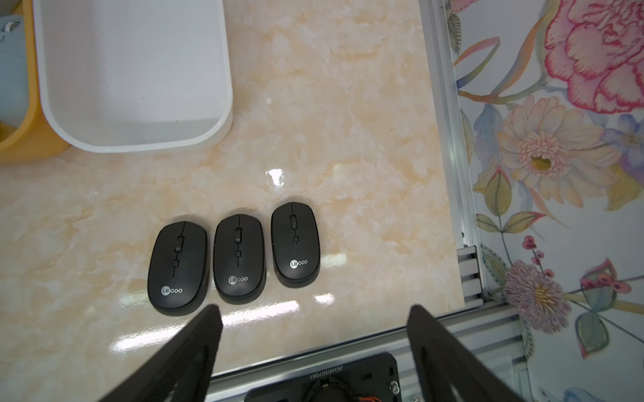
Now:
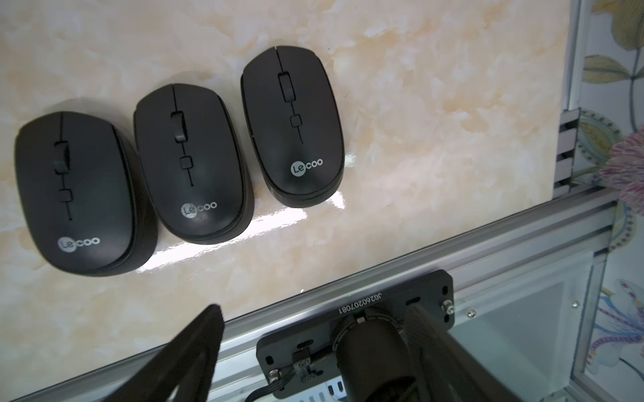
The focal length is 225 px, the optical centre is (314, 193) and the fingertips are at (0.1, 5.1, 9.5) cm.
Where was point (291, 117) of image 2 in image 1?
[293, 236]
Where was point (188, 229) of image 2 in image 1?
[228, 291]
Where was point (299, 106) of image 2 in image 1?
[298, 231]
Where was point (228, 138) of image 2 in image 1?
[260, 243]
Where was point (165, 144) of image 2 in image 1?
[229, 243]
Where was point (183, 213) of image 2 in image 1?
[229, 281]
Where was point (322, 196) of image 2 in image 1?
[306, 282]
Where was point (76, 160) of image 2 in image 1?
[185, 246]
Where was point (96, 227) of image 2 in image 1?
[183, 282]
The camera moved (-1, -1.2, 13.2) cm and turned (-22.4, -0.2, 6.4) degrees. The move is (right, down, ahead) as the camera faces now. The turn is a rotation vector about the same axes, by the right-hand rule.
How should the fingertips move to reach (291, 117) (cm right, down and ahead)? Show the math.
Match in image 1: (293, 236)
Lens distortion: small, but non-square pixels can throw off triangulation
Depth: about 13.4 cm
Right of the camera: about -1.4 cm
Down from the camera: about -4.2 cm
Offset = (right, down, depth) - fingertips = (-1.4, -4.2, 13.4) - (0.1, 5.1, 9.5) = (-1.5, -9.3, 3.9) cm
Would the fingertips close on that exact spot? no
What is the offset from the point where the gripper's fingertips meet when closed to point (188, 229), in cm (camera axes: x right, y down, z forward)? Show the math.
Match in image 1: (228, 291)
Lens distortion: small
With the camera's turn undone = (228, 291) rotated by (22.4, 0.2, -6.4) degrees = (242, 205)
Shift in x = 242 - 188 = 54 px
Pixels from centre = 242 - 314 = -72 px
Depth = (focal length * move right - pixels from centre * move ahead) / shift = (225 * (-1) - (-72) * 13.2) / 54 = (-225 - (-950.4)) / 54 = 725.4 / 54 = 13.4 cm
Right of the camera: about -7.6 cm
Down from the camera: about 2.0 cm
Offset = (right, down, depth) - fingertips = (-7.6, 2.0, 13.4) - (0.1, 5.1, 9.5) = (-7.7, -3.1, 3.9) cm
Would the fingertips close on that exact spot? no
